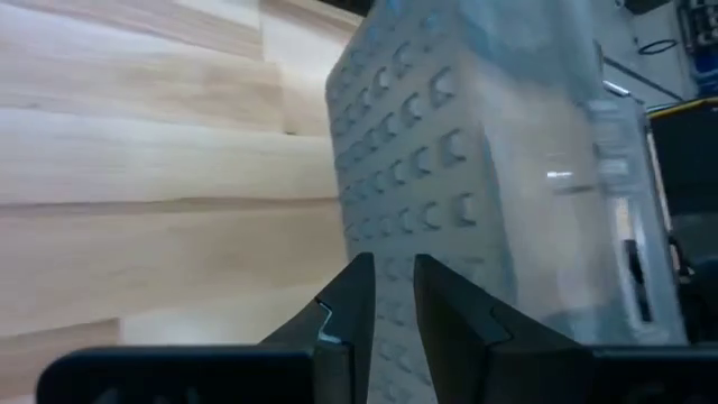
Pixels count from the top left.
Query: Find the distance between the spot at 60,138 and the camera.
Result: 14.8 centimeters.
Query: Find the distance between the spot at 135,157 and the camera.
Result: 16.2 centimeters.
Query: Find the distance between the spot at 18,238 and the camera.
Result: 13.6 centimeters.
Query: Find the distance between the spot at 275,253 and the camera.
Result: 19.3 centimeters.
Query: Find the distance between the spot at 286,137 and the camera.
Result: 20.9 centimeters.
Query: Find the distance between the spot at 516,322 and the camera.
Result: 6.5 centimeters.
